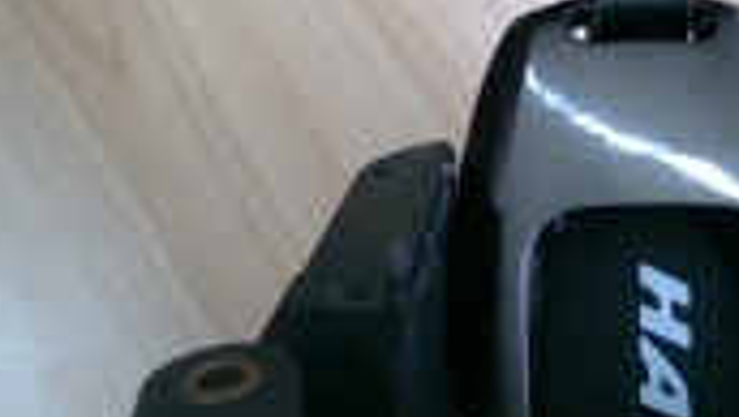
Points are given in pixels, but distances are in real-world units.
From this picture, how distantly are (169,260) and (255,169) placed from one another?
0.03 meters

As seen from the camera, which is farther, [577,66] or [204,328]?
[204,328]

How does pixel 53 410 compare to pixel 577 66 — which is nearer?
pixel 577 66

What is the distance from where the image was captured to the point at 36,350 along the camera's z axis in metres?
0.23

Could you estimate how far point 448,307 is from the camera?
3.51 inches

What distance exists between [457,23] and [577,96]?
0.429 feet

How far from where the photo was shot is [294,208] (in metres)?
0.22

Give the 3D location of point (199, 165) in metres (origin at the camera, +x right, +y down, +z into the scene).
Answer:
(-0.037, -0.010, 0.223)

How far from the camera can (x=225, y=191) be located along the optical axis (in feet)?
0.72

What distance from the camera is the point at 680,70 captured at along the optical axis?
0.287 feet

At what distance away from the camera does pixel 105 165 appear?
228 mm

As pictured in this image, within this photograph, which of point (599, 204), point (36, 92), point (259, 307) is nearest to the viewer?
point (599, 204)

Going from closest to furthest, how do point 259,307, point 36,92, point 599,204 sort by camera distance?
1. point 599,204
2. point 259,307
3. point 36,92

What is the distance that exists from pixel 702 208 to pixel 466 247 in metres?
0.02

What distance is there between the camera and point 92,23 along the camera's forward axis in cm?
23.5

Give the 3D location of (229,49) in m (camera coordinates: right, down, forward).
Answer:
(-0.031, -0.037, 0.226)

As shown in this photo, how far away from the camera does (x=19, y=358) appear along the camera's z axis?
225mm

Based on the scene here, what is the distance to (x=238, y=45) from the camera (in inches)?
8.90

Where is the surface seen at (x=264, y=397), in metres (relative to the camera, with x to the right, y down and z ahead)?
(-0.007, 0.013, 0.067)

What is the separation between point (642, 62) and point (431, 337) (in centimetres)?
3.4

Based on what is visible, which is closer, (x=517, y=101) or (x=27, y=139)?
(x=517, y=101)
